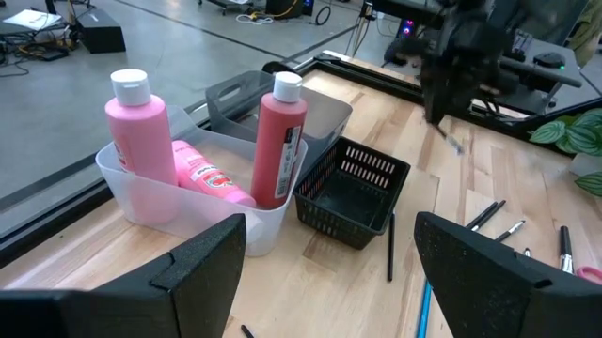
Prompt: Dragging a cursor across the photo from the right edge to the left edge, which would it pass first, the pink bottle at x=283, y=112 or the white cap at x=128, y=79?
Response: the pink bottle

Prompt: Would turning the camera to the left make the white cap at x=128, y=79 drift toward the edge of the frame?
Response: no

